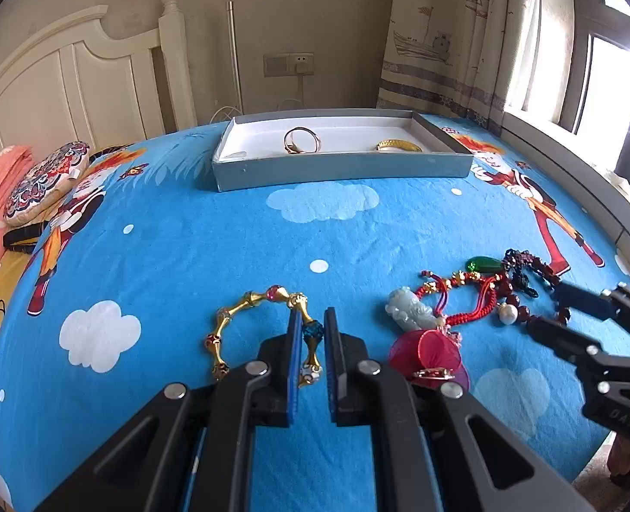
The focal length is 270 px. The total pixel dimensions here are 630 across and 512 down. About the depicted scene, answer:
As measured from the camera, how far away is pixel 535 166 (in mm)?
344

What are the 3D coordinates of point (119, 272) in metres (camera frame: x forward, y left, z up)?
(0.176, 0.160, -0.015)

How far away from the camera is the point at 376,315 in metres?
0.155

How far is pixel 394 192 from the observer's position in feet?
0.809

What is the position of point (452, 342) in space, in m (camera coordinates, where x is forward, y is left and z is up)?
(0.120, -0.071, -0.045)

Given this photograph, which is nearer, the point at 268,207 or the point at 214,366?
the point at 214,366

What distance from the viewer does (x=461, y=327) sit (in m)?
0.146

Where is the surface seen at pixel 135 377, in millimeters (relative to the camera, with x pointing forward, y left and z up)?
(120, 107, -73)

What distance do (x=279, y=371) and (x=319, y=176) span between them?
0.697 feet

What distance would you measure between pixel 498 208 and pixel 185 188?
34.3 centimetres

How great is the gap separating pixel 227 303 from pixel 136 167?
288 mm

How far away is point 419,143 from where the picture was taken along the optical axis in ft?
1.111

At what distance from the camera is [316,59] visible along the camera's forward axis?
0.747 m

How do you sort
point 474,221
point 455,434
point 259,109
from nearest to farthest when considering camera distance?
point 455,434 → point 474,221 → point 259,109

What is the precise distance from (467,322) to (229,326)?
0.147m

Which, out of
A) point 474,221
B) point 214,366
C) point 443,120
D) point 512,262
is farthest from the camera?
point 443,120

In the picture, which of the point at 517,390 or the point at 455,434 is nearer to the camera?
the point at 455,434

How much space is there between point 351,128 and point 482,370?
1.172 feet

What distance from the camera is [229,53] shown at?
67.1 cm

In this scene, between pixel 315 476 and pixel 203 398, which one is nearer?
pixel 203 398

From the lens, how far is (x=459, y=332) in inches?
5.65

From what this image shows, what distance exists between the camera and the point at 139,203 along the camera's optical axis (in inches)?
9.60

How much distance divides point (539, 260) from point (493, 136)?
40.2cm
